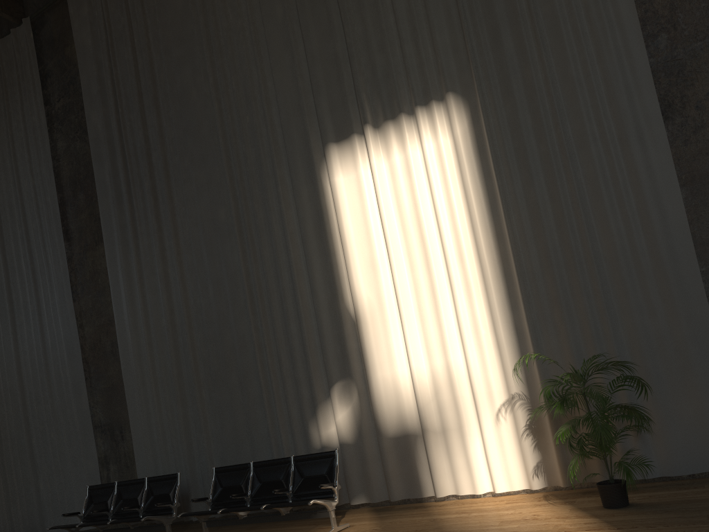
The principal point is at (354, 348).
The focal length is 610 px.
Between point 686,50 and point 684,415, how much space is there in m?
3.44

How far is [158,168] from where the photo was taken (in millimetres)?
8919

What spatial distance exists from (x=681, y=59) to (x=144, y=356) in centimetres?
766

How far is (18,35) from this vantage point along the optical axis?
411 inches

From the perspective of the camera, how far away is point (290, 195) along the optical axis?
308 inches

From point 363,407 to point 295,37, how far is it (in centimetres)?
473

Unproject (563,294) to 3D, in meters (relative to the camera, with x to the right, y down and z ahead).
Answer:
(2.11, -0.54, 6.14)

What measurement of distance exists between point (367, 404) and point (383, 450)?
596mm

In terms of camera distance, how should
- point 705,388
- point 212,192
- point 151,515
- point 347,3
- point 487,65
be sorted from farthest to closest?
point 212,192
point 151,515
point 347,3
point 487,65
point 705,388

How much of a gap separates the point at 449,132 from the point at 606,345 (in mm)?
2875

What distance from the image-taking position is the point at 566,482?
6101 millimetres

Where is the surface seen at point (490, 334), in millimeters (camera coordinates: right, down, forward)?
(1467, -144, 6559)

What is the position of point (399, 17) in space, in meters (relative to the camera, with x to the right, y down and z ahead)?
(0.52, -3.79, 6.97)

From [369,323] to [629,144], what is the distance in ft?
10.8

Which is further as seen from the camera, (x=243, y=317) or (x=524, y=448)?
(x=243, y=317)

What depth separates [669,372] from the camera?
18.8 ft

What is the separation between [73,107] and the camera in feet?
32.9

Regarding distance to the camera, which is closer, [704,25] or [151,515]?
[704,25]

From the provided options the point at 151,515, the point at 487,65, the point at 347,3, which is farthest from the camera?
the point at 151,515

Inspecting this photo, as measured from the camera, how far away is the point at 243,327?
8.16 meters

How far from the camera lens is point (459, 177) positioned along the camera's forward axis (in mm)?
6720

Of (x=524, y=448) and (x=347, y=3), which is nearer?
(x=524, y=448)

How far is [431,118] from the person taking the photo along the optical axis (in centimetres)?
683
